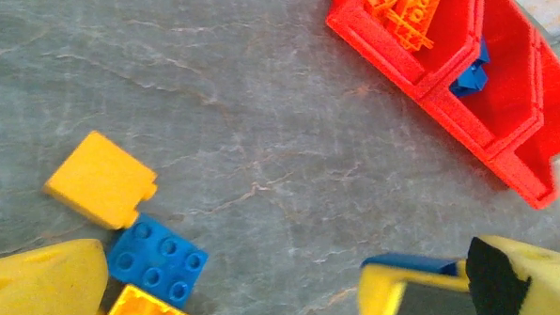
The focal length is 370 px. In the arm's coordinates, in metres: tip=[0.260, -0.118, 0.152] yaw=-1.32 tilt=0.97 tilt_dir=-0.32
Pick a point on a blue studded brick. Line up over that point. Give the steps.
Blue studded brick: at (157, 258)
Spot straight below the gripper: (139, 249)
Offset right in the picture ≈ 0.009 m
Offset up in the picture ≈ -0.004 m
Picture right, in the arm's axes = (cos(yaw), sin(yaw)) = (cos(-1.32), sin(-1.32)) = (0.248, -0.969)
Picture up, in the arm's axes = (-sin(yaw), cos(yaw)) = (0.969, 0.248)
Move = offset right · picture right + offset up · picture up = 0.009 · (0.248, -0.969) + (-0.004) · (0.969, 0.248) = (-0.002, -0.010) m
Target = tip + move = (0.260, -0.118) + (-0.002, -0.010) = (0.258, -0.128) m
Distance to move = √((-0.002)² + (-0.010)²) = 0.010 m
Lined up already (within 0.02 m)? 0.010 < 0.02, so yes
